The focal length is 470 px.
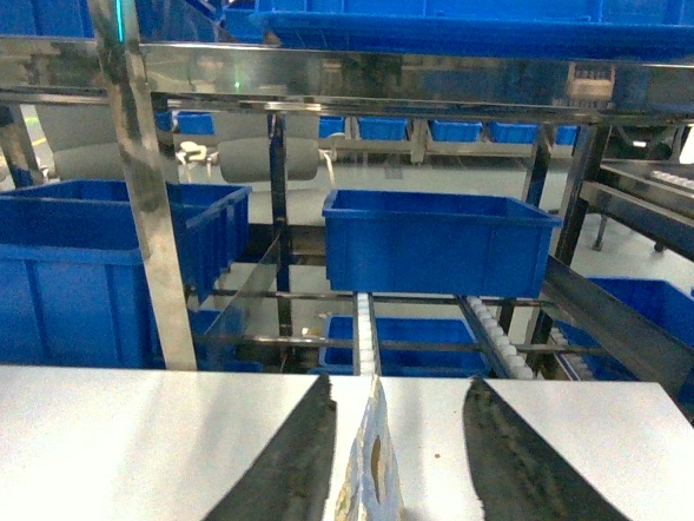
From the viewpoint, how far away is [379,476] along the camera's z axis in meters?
0.290

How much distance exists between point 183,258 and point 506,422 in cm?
46.3

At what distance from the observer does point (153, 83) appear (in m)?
0.410

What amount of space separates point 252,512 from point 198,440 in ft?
1.485

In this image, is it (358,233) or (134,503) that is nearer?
(134,503)

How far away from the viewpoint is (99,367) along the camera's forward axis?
2.069 ft

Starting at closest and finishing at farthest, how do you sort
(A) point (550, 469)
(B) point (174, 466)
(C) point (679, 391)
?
(A) point (550, 469), (B) point (174, 466), (C) point (679, 391)

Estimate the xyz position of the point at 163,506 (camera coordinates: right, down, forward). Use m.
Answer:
(-0.161, 0.216, 0.407)

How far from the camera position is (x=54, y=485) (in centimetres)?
42.4

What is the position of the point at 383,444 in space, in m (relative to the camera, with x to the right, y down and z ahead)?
(0.025, 0.124, 0.311)

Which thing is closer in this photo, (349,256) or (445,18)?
(445,18)

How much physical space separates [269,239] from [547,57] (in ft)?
2.939

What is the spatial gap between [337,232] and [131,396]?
0.512 meters

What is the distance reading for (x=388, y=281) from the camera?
0.968m

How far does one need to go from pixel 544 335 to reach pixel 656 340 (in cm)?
61.9

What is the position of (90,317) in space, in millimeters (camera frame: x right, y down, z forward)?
(-329, 74, 608)

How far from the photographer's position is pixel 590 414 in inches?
19.92

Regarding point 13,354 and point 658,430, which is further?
point 13,354

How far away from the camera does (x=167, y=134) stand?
454 mm

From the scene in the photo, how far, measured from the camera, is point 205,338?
0.619 meters

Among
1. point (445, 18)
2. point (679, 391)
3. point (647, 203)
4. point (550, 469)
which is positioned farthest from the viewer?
point (647, 203)

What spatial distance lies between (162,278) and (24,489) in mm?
224

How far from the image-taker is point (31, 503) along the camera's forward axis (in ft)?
1.336
